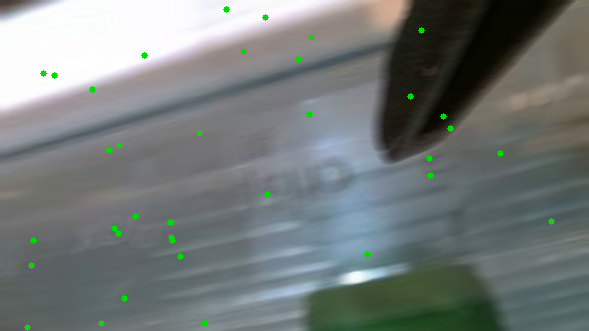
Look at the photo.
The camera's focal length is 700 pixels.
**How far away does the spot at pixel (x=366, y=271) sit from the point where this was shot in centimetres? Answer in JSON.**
{"answer_cm": 31.6}

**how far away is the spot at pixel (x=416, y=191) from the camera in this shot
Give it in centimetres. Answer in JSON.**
{"answer_cm": 30.1}

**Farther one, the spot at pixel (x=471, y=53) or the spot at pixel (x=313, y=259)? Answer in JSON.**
{"answer": "spot at pixel (x=313, y=259)"}

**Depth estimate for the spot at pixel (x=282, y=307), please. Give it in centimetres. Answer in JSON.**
{"answer_cm": 32.2}

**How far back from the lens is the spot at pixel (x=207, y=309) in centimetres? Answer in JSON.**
{"answer_cm": 32.8}

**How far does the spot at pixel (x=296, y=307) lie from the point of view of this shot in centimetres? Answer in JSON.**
{"answer_cm": 32.0}

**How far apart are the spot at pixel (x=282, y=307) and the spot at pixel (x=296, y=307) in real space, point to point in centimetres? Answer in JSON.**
{"answer_cm": 0.7}

